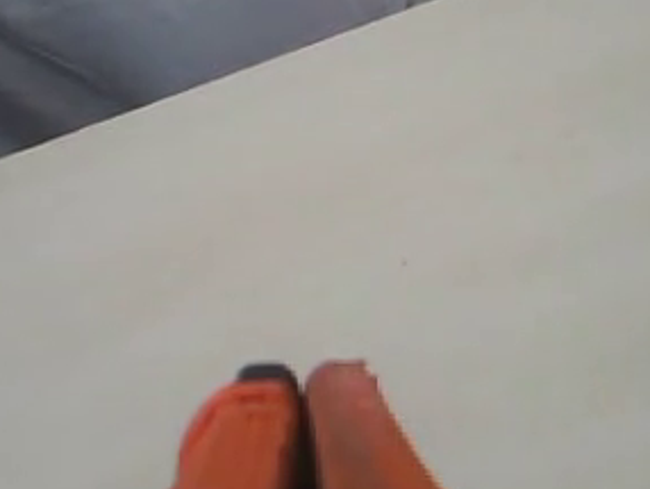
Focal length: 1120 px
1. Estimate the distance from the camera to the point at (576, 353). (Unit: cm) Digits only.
40.1
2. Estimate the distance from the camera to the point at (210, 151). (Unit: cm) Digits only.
61.8
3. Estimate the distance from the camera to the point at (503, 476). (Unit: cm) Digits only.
36.8
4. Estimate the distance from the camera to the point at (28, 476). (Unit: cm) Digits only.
44.3
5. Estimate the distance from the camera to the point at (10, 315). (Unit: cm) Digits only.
54.6
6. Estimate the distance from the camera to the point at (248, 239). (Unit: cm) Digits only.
53.1
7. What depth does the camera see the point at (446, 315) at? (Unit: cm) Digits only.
44.0
